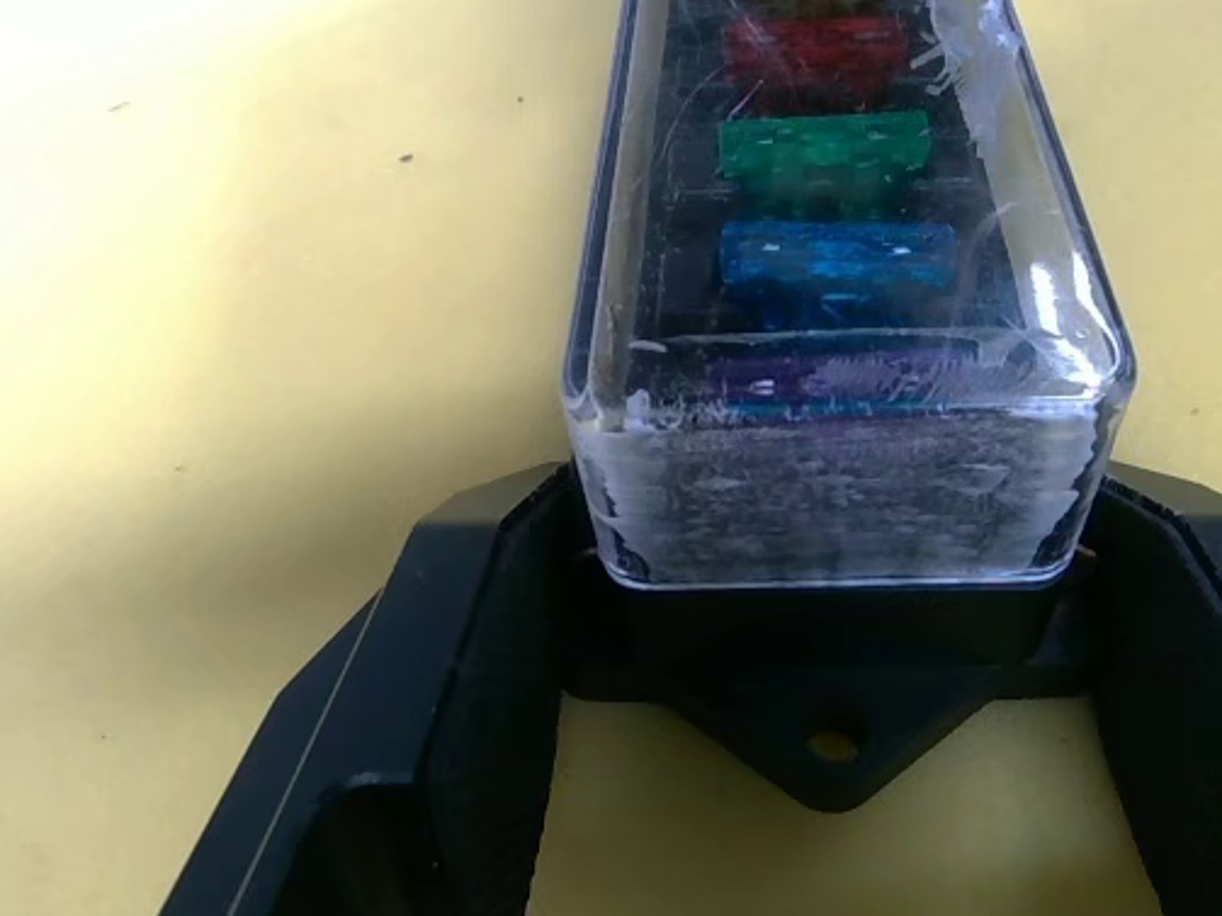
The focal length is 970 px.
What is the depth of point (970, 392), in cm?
6.3
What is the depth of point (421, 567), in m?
0.069
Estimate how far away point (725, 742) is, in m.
0.081
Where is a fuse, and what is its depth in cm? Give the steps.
Position in the image: (790, 161)
Edges: (720, 167), (928, 157)
Size in the image = √((928 - 720)² + (167 - 157)²) = 208 px
Physical size ≈ 1.8 cm
Depth = focal length · physical size / size in the image = 970 · 1.8 / 208 = 8.4 cm
